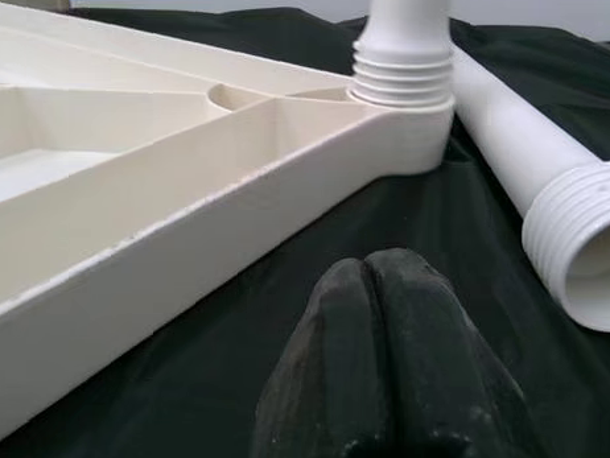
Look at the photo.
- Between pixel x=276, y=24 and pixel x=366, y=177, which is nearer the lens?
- Pixel x=366, y=177.
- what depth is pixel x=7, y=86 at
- Around 26.4cm.
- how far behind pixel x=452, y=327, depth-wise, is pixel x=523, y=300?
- Around 9.7cm.
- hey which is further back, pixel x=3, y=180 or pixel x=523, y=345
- Pixel x=3, y=180.
